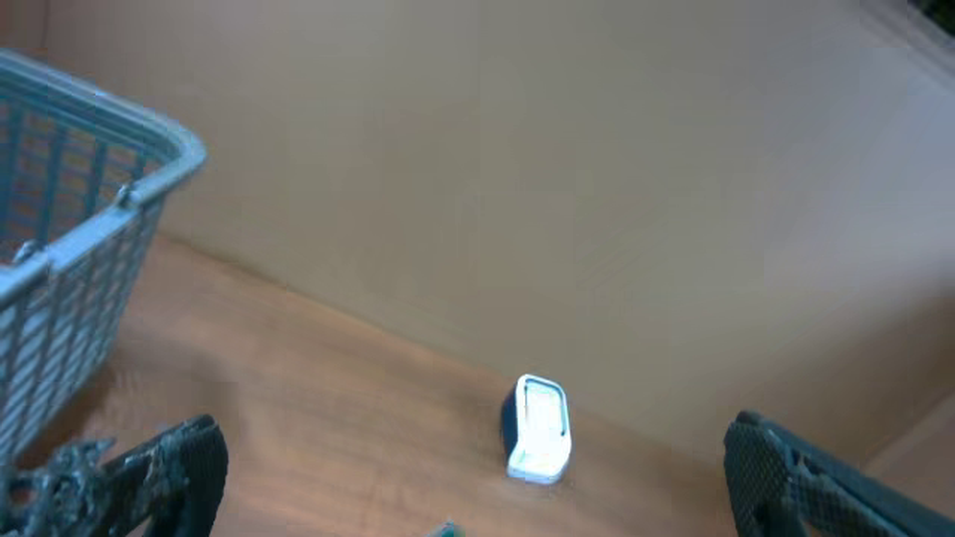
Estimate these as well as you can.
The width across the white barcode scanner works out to 10 cm.
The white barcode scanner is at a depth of 70 cm.
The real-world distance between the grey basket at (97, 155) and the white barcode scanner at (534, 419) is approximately 61 cm.
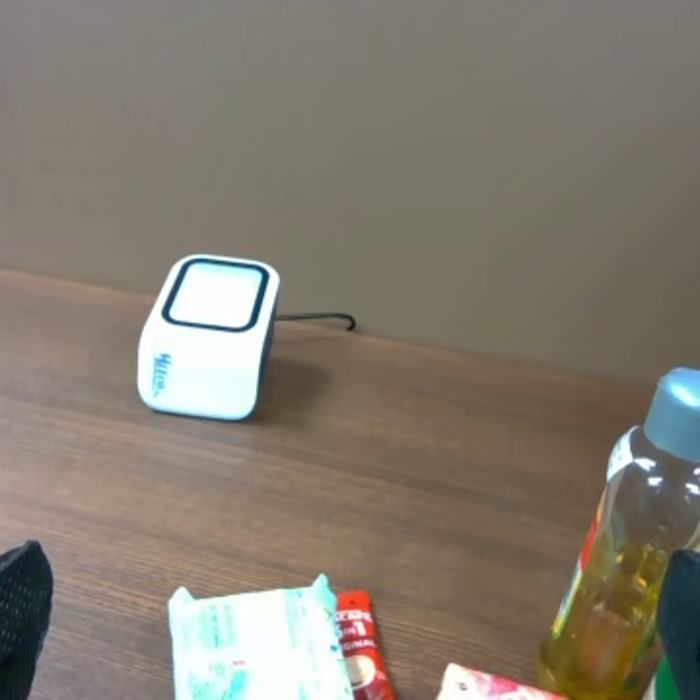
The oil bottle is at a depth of 24 cm.
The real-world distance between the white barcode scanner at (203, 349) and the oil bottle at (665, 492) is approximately 32 cm.
